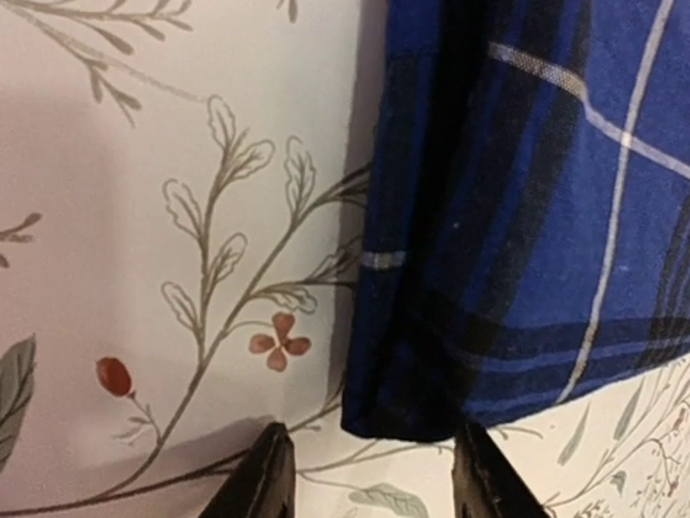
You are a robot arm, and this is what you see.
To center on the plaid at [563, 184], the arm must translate right.
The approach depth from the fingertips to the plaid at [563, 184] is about 17 millimetres.
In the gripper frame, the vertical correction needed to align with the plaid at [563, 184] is 51 millimetres up.
